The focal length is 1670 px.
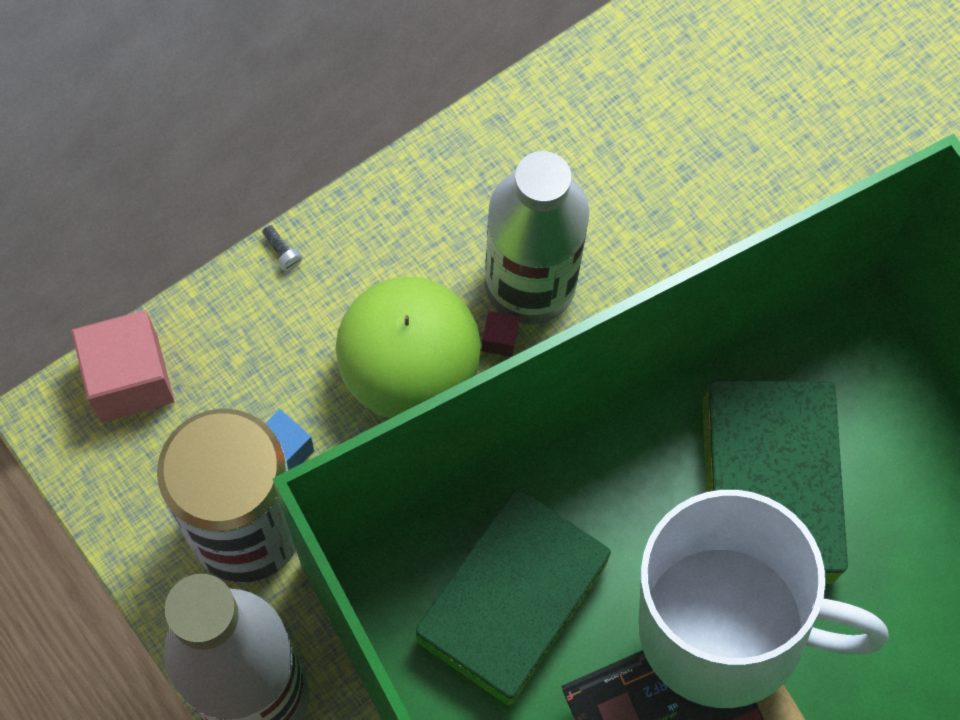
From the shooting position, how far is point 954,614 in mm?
960

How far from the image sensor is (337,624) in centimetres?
89.1

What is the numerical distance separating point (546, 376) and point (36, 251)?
736 mm

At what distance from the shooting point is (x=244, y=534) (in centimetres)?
86.6

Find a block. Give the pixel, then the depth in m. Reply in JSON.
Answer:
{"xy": [500, 333], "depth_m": 0.999}

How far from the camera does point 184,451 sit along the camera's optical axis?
2.826 feet

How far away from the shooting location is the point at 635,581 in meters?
0.963

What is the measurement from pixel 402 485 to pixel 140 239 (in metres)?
0.736

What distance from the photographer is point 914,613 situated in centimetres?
96.0

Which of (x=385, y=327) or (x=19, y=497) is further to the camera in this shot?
(x=19, y=497)

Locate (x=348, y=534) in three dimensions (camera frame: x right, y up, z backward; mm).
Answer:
(-74, -99, -944)

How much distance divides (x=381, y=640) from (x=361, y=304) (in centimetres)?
19.1

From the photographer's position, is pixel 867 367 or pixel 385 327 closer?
pixel 385 327

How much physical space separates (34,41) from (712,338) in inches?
22.42

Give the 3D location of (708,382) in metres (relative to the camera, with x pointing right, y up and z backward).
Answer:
(0.138, -0.014, -1.008)

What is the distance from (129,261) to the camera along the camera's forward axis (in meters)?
1.591

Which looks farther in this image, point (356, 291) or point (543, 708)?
point (356, 291)

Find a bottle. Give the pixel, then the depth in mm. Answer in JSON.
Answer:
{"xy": [535, 239], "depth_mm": 922}

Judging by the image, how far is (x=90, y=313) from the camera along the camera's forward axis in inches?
63.99
